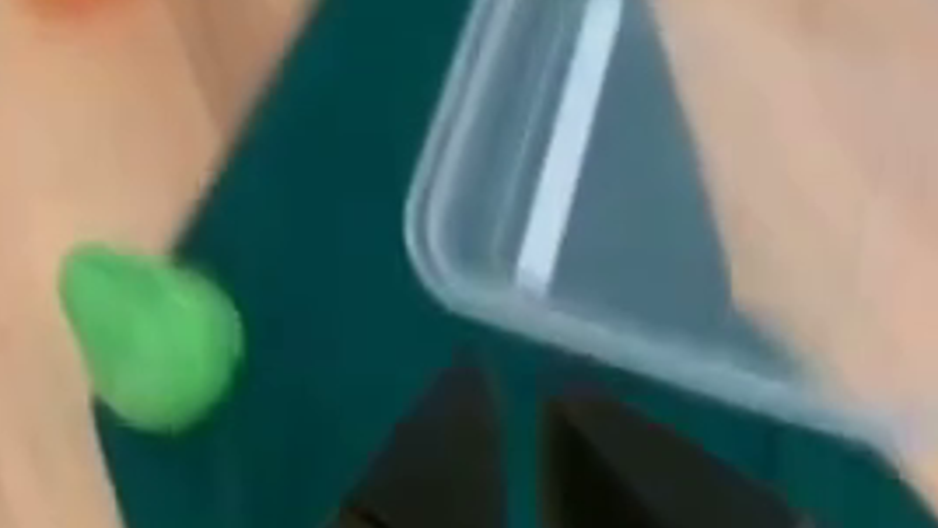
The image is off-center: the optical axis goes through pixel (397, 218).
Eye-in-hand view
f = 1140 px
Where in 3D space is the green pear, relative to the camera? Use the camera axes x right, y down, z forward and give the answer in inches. [-2.8, 1.1, 13.5]
